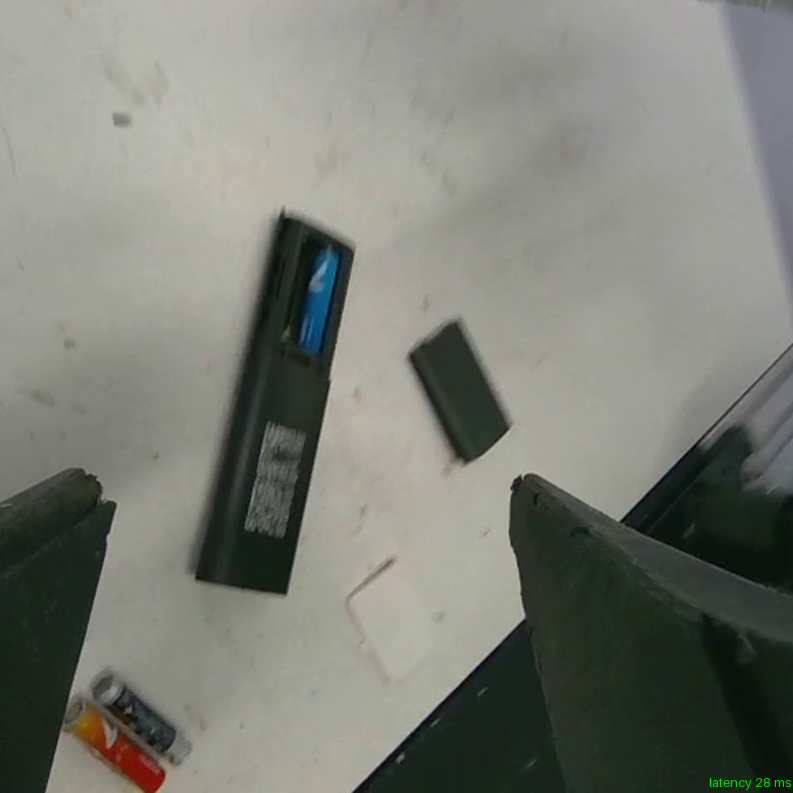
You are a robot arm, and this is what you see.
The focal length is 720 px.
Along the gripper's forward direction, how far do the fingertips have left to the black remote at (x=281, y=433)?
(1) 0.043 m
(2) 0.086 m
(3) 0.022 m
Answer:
2
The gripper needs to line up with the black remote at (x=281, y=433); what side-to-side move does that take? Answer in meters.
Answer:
0.014 m left
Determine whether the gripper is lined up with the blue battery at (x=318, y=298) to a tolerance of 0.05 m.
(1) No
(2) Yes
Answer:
1
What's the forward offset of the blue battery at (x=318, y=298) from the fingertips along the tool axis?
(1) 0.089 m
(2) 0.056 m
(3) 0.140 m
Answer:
3
